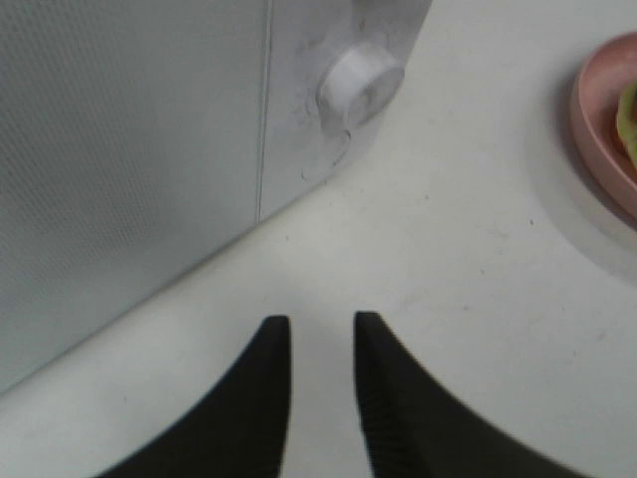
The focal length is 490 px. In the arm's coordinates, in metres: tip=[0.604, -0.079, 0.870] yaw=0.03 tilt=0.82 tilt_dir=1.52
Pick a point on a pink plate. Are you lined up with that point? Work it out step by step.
Pink plate: pixel (609, 70)
Spot straight below the gripper: (281, 405)
Gap right in the picture ≈ 0.260 m
Gap up in the picture ≈ 0.266 m
Picture right, in the arm's axes = (cos(yaw), sin(yaw)) = (cos(0.03), sin(0.03)) = (1.000, 0.030)
Picture up, in the arm's axes = (-sin(yaw), cos(yaw)) = (-0.030, 1.000)
Move = gap right × picture right + gap up × picture up = 0.260 × (1.000, 0.030) + 0.266 × (-0.030, 1.000) = (0.252, 0.274) m
Target = tip + move = (0.604, -0.079) + (0.252, 0.274) = (0.856, 0.195) m
Length of the move = √(0.252² + 0.274²) = 0.372 m
Lined up (within 0.02 m)? 0.372 ≥ 0.02, so no
